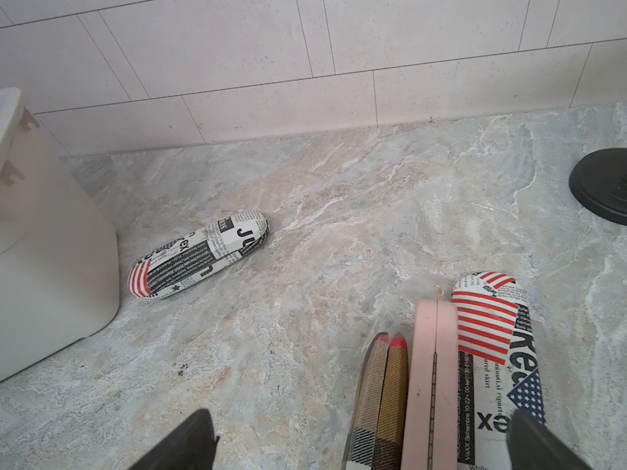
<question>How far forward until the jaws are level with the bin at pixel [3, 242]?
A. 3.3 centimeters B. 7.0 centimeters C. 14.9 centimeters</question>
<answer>C. 14.9 centimeters</answer>
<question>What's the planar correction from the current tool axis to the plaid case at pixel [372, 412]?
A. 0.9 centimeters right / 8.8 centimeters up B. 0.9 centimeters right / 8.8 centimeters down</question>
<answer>B. 0.9 centimeters right / 8.8 centimeters down</answer>
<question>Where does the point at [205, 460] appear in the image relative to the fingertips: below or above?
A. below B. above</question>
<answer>A. below</answer>
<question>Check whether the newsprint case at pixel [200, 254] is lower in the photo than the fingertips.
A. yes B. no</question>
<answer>B. no</answer>
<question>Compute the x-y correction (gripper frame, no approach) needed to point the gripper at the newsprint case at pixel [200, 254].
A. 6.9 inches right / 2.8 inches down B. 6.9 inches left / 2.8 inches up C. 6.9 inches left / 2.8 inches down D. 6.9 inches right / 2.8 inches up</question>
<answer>C. 6.9 inches left / 2.8 inches down</answer>
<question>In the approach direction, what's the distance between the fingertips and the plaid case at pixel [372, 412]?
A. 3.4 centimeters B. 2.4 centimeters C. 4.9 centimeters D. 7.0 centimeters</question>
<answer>D. 7.0 centimeters</answer>
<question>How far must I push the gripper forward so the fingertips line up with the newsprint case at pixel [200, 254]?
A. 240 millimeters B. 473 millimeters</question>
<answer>A. 240 millimeters</answer>
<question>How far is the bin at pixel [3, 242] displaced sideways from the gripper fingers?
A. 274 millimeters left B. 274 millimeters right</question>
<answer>A. 274 millimeters left</answer>
